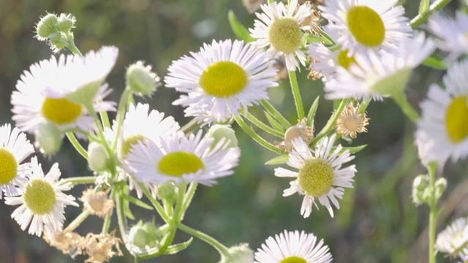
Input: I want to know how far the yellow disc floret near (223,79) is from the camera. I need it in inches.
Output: 7.9 in or so.
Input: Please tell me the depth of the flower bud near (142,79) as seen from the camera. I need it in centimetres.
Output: 18.0 cm from the camera.
